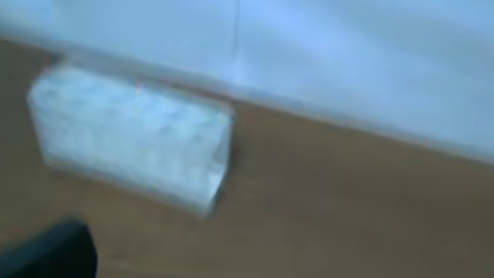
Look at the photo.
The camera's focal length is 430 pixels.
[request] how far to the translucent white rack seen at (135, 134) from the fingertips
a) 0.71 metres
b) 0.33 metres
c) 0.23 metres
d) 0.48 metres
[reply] b
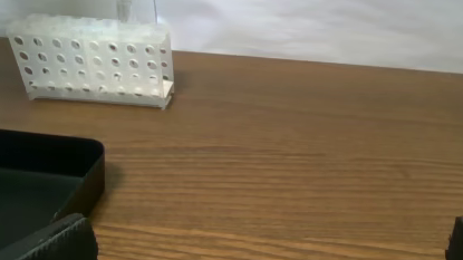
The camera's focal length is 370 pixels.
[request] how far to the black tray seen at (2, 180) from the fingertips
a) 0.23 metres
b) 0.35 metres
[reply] b
